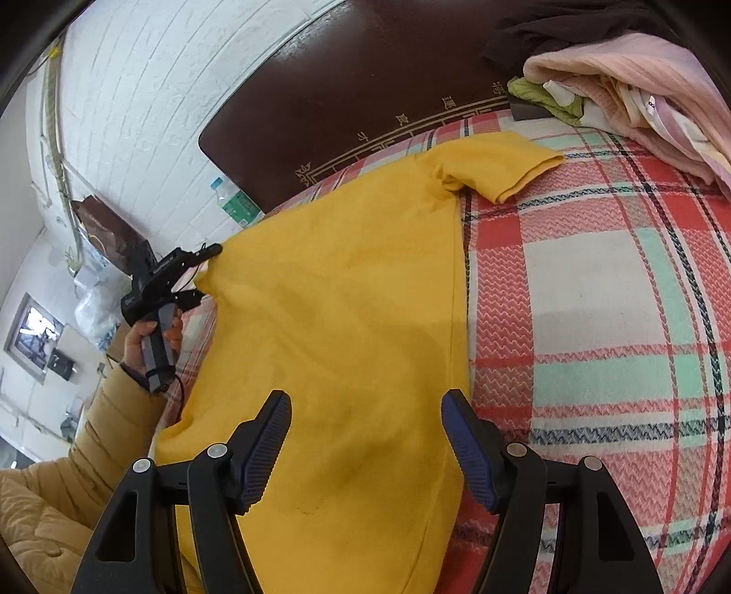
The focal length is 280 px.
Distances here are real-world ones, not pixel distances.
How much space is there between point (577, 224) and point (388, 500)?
0.20 metres

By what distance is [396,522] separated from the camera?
0.394 ft

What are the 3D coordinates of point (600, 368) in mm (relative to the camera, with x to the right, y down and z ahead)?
(112, 22, 100)

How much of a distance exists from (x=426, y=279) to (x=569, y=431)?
0.14 m

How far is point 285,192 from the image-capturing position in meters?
0.54

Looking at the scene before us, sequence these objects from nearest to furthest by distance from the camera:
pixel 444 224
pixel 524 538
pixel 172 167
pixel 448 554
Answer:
pixel 524 538, pixel 448 554, pixel 444 224, pixel 172 167

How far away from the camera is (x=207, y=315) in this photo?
0.47 meters

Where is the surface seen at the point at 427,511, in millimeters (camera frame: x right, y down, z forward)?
(30, 94, 116)

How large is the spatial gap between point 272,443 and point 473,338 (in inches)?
4.75

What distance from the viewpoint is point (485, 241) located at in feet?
0.60

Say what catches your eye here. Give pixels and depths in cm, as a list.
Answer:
- bed [594,283]: 11.9 cm
- yellow T-shirt [347,320]: 21.3 cm
- headboard [365,82]: 29.5 cm

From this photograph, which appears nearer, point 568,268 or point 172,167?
point 568,268

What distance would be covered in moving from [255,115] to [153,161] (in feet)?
1.37

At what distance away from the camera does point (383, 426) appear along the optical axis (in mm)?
154

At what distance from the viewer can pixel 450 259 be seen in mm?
192

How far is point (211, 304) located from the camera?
485mm

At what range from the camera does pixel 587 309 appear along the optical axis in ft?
0.38

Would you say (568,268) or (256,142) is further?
(256,142)
